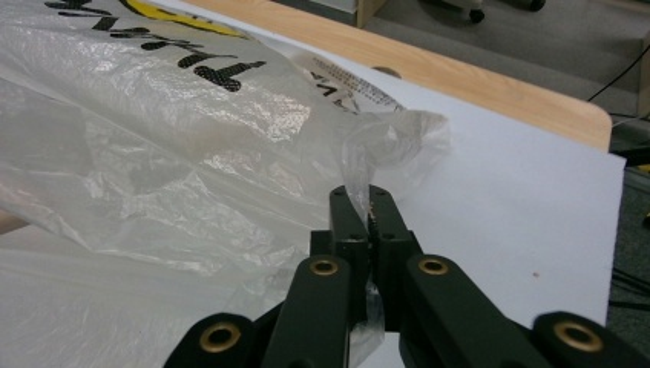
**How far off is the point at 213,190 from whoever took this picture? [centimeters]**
About 18.2 centimeters.

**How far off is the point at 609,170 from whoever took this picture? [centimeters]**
About 29.7 centimeters.

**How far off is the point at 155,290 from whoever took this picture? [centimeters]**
About 23.3 centimeters.

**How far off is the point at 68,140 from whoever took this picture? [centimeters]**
About 18.9 centimeters.

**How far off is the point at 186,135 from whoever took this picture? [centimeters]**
About 17.2 centimeters.

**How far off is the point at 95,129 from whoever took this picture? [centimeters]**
About 18.6 centimeters.

